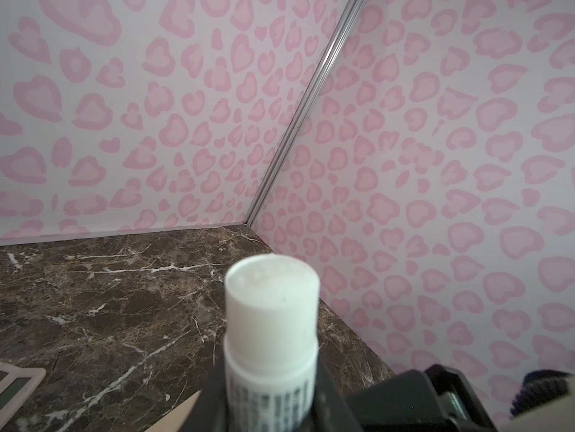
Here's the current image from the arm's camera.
Question: Who's farther from the camera here, point (44, 221) or the point at (272, 328)?
Answer: point (44, 221)

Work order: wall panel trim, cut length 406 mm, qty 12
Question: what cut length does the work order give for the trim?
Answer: The cut length is 406 mm.

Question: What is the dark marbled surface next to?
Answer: It's next to the white walls with the pink heart pattern.

Question: What is the range offset of point (52, 333) behind point (13, 364), in m? Round it.
Answer: 0.05

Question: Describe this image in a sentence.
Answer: A white cylindrical item with a rounded-edge top is close to the camera at the gripper, over a dark brown marbled surface with pink heart-patterned walls behind it.

